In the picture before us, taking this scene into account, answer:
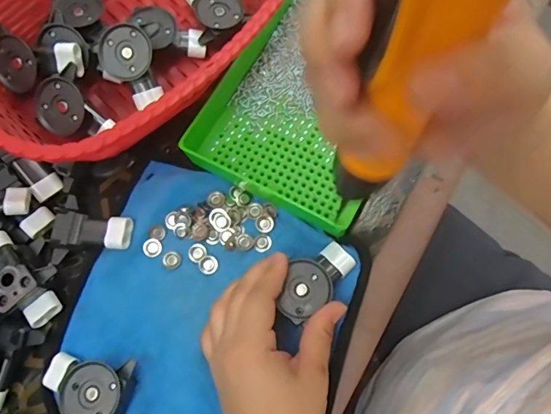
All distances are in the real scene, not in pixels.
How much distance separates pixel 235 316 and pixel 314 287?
64 millimetres

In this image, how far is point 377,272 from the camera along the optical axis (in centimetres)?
32.7

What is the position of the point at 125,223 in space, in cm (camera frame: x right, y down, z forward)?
(-11.9, 1.3, 34.5)

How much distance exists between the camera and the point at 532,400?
273 millimetres

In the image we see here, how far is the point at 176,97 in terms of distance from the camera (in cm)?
30.0

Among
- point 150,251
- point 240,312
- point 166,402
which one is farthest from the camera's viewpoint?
point 150,251

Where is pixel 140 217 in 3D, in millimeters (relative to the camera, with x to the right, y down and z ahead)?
(-111, 9, 355)

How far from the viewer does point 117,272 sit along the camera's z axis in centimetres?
34.7

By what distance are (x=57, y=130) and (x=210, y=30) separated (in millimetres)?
153

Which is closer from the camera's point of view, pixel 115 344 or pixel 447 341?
pixel 115 344

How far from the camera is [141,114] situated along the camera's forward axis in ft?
0.96

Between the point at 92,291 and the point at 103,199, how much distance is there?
7.9 cm

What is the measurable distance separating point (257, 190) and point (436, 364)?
0.20 meters

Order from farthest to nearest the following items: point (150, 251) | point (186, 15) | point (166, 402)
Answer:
1. point (186, 15)
2. point (150, 251)
3. point (166, 402)

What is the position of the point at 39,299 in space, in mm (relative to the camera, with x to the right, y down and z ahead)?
(-180, 71, 330)

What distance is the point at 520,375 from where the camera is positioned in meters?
0.29

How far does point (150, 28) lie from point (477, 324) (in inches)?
14.67

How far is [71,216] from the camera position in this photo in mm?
353

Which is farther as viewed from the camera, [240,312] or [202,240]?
[202,240]

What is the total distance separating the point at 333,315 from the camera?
11.61 inches

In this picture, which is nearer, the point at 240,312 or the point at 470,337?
the point at 240,312

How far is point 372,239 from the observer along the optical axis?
1.116 ft

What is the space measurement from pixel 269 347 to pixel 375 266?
0.363ft
